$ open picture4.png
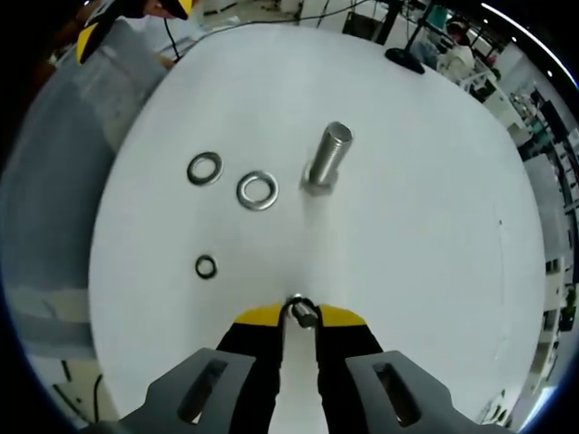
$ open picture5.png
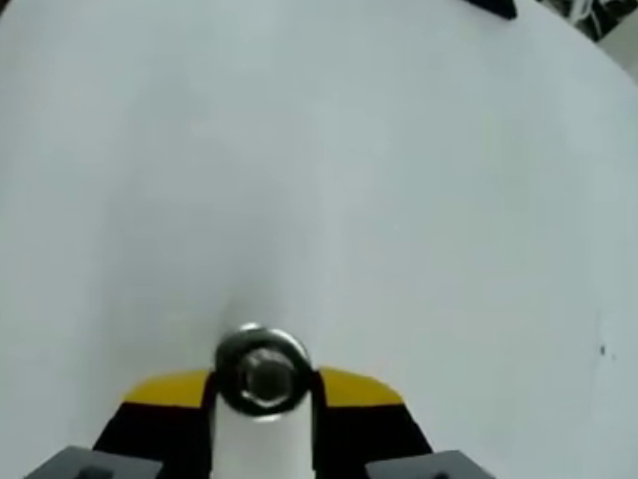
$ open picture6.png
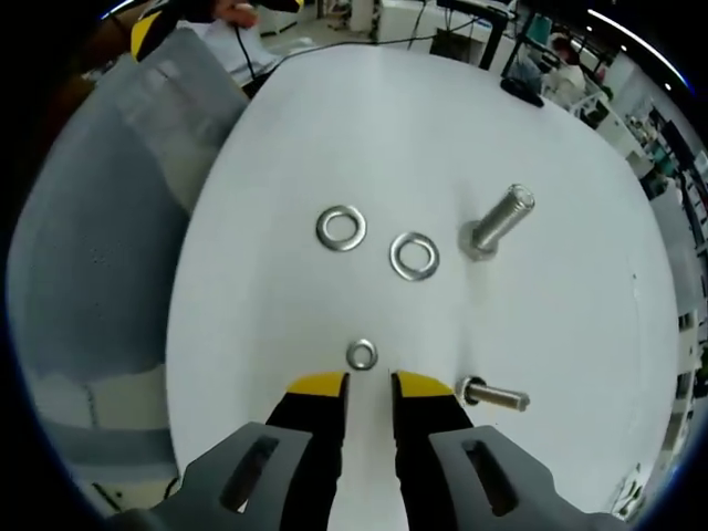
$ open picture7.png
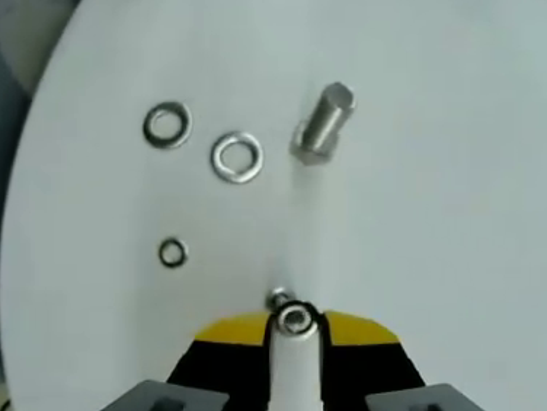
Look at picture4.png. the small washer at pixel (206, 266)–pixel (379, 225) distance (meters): 0.149
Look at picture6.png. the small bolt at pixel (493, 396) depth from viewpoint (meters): 0.094
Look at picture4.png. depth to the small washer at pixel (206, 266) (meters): 0.139
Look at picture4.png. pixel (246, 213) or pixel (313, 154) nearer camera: pixel (246, 213)
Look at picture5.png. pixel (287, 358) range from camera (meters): 0.116
